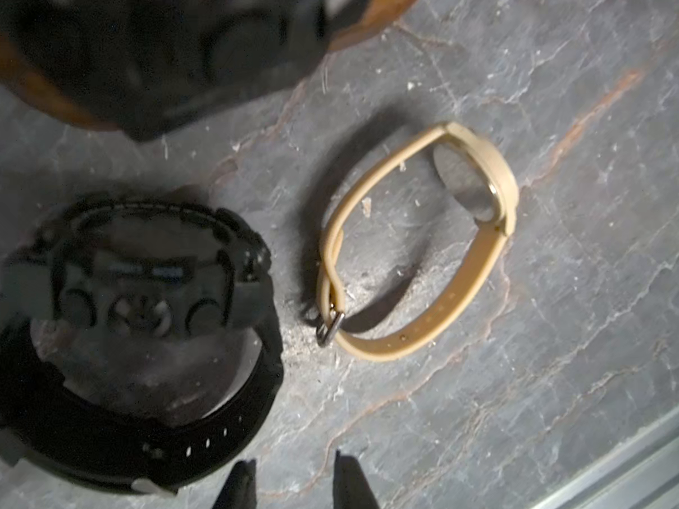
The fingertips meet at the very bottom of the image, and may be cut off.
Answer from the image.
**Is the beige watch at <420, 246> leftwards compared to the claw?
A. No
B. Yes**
A

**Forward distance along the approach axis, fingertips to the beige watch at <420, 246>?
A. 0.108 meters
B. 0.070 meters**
B

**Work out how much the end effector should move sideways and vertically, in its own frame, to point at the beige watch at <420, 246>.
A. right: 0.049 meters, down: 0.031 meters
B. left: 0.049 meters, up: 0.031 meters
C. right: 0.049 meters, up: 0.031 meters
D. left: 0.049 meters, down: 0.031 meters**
C

